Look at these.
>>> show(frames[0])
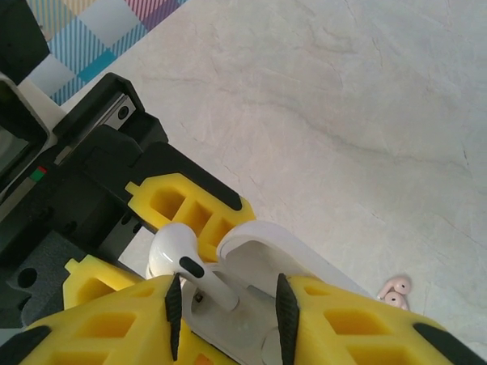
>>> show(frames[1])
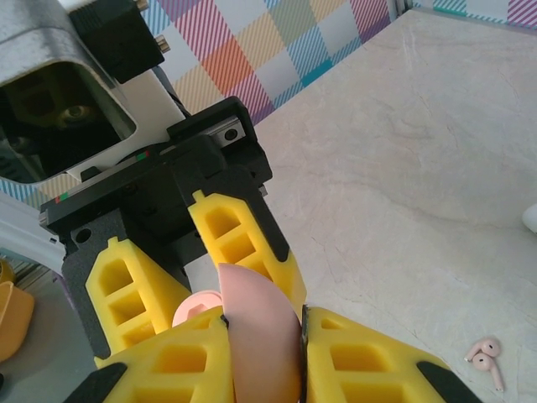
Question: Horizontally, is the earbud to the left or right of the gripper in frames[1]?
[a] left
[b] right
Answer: b

